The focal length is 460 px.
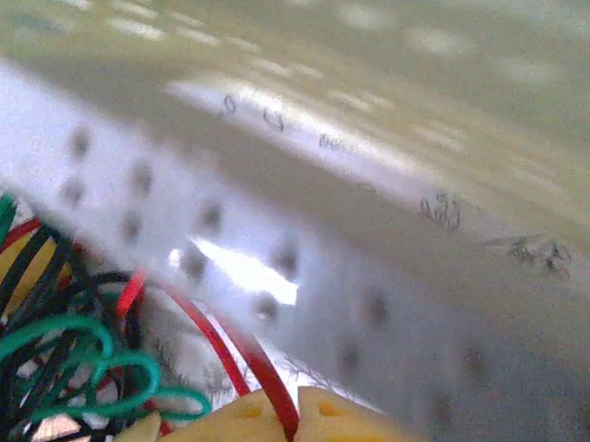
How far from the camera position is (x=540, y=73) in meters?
0.092

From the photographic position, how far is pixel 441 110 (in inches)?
4.03

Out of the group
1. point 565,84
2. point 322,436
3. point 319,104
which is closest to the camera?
point 322,436

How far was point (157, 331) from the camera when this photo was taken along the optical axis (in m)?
0.150

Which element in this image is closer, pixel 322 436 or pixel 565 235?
pixel 322 436

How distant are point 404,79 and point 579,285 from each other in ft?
0.190

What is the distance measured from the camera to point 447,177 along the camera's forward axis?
10.5 cm

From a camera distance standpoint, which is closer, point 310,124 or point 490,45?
point 490,45

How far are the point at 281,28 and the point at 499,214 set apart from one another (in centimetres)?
6.6

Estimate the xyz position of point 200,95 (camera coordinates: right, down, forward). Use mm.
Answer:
(-25, -34, 125)

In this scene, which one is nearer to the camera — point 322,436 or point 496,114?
point 322,436

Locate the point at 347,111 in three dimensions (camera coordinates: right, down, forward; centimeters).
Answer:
(1.2, -2.6, 11.1)

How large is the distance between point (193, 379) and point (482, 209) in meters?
0.103

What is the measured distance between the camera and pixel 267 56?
0.115 metres

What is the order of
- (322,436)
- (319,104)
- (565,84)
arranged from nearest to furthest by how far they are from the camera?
1. (322,436)
2. (565,84)
3. (319,104)

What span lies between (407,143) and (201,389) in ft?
0.329

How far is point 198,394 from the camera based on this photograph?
144mm

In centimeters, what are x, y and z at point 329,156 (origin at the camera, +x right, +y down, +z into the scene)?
(0.8, -1.6, 11.5)

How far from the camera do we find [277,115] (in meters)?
0.118

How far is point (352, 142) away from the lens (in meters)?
0.112

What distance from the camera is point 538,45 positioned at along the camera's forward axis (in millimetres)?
91

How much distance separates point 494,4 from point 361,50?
0.028 metres
